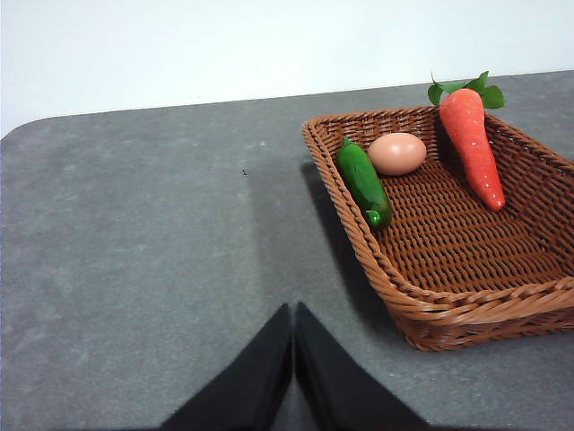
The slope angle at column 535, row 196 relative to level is 65°.
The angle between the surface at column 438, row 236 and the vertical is 89°.
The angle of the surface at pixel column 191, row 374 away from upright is 90°.
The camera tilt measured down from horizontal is 33°.
